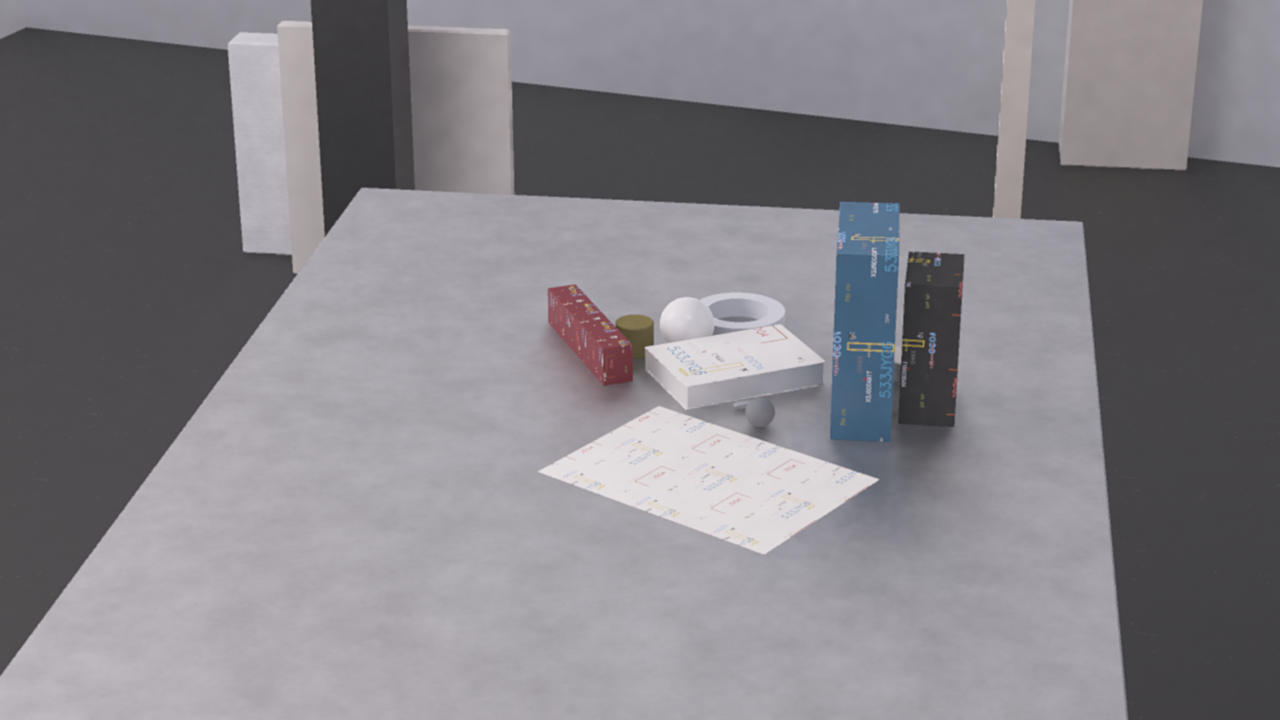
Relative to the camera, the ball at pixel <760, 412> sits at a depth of 2.58 m.
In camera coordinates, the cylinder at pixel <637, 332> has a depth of 2.75 m.
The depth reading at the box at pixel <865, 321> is 2.51 m.
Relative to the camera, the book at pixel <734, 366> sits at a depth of 2.68 m.
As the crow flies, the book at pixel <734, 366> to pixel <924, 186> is 2.83 m.
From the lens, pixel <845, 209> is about 2.60 m away.
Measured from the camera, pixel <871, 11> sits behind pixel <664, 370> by 3.07 m.
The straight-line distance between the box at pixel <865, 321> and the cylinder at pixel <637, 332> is 0.35 m.
